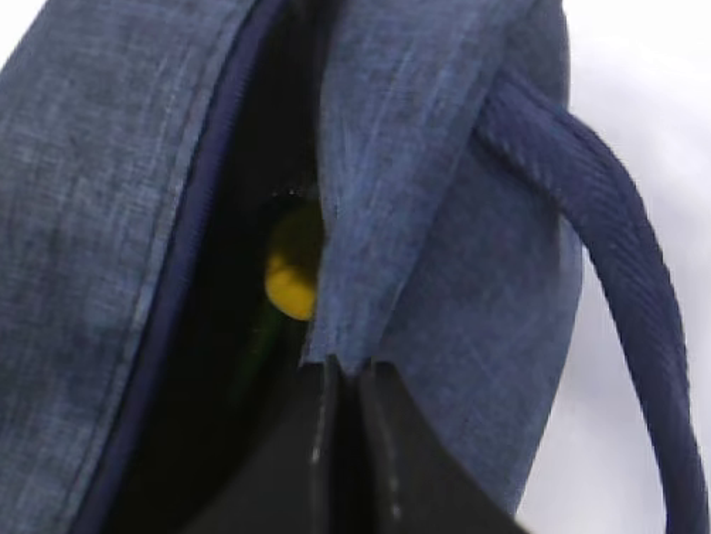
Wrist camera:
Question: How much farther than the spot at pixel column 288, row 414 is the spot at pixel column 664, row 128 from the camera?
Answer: 20 centimeters

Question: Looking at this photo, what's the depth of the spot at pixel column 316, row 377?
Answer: 11 centimeters

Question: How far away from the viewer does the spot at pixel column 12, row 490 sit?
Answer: 12 centimeters

